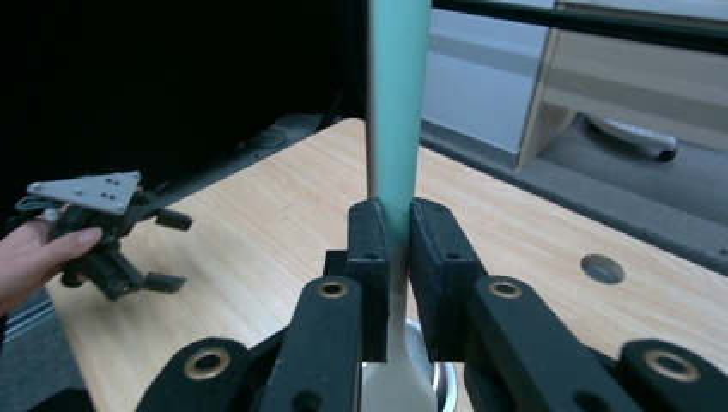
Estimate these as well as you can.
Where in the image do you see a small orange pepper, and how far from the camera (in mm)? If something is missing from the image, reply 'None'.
None
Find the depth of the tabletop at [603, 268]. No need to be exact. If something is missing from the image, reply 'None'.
About 470 mm
